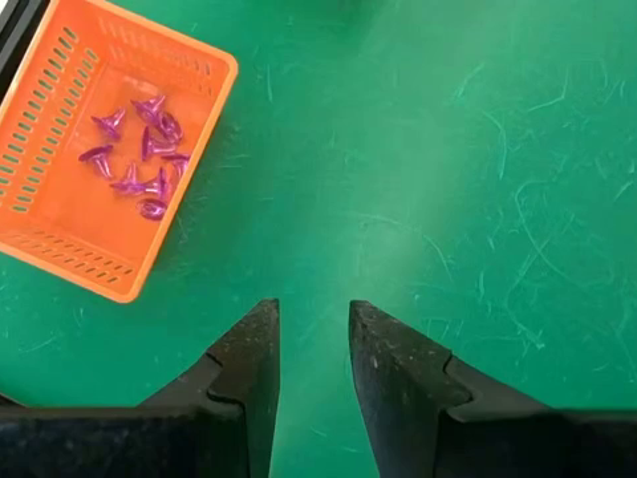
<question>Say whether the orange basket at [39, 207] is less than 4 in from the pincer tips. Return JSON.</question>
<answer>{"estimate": false}</answer>
